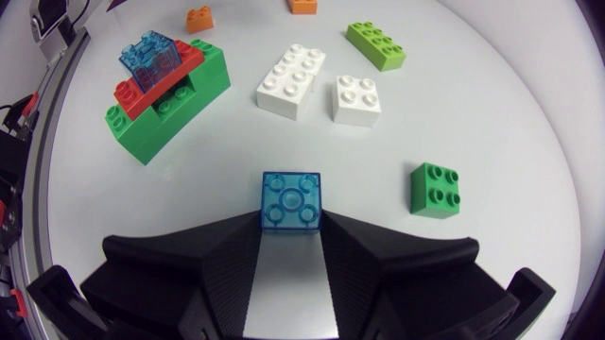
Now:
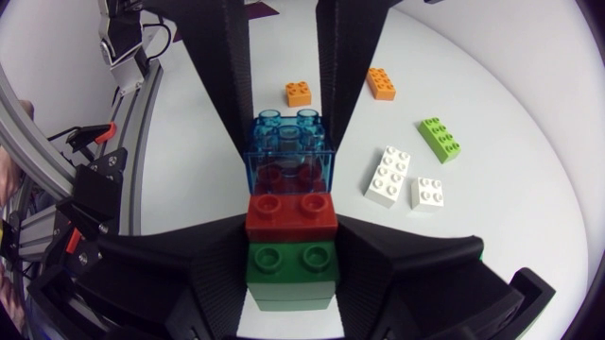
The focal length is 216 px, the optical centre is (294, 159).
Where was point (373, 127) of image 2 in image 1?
[284, 37]
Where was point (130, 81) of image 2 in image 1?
[56, 52]
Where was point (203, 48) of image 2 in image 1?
moved
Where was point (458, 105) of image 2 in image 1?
[404, 23]
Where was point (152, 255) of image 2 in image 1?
on the gripper
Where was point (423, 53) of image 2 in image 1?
out of view
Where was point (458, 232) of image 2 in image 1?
[413, 155]
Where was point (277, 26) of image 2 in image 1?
out of view
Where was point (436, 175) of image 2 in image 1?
[371, 82]
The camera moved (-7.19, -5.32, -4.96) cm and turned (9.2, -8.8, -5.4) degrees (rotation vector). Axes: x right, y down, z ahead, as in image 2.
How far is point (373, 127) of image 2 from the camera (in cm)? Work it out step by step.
Match in image 1: (284, 37)
Lens distortion: too large to triangulate
Depth ≈ 27.0 cm
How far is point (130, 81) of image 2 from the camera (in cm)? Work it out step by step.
Match in image 1: (56, 52)
Lens distortion: too large to triangulate
Depth ≈ 29.5 cm
